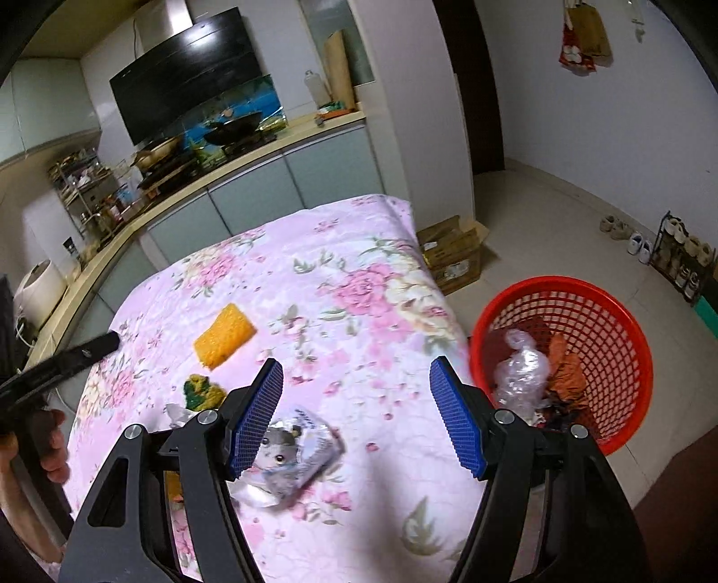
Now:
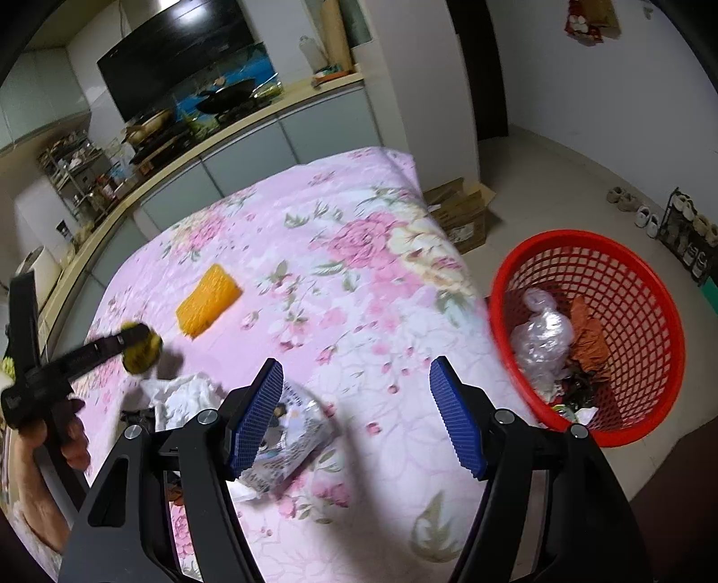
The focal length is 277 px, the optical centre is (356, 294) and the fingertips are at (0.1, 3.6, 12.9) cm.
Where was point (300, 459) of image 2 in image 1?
[312, 471]
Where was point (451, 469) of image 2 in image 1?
[434, 479]
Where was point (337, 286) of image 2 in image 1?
[341, 330]
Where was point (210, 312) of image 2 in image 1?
[227, 347]
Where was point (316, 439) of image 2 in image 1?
[326, 455]
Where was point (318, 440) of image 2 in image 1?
[328, 456]
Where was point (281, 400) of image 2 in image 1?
[296, 421]
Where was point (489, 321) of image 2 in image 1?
[469, 362]
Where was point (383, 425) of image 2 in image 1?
[379, 445]
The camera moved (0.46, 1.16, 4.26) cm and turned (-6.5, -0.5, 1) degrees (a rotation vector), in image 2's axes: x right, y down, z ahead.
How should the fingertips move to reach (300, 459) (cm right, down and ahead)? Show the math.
Same point in image 1: (312, 471)
Lens distortion: too large to triangulate
Depth ≈ 13.7 cm
Right of the camera ≈ -3.2 cm
Down from the camera ≈ 9.5 cm
Offset = (right, down, depth) - fingertips = (-3.2, 9.5, 13.7) - (0.1, 3.6, 12.9) = (-3.3, 5.9, 0.8) cm
Between the fingers? no
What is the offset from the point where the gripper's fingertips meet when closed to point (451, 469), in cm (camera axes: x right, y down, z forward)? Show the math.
Same point in image 1: (434, 479)
Lens distortion: too large to triangulate
Depth ≈ 11.9 cm
Right of the camera ≈ 5.1 cm
Down from the camera ≈ 9.3 cm
Offset = (right, down, depth) - fingertips = (5.1, 9.3, 11.9) - (0.1, 3.6, 12.9) = (5.0, 5.7, -1.0) cm
Between the fingers? no
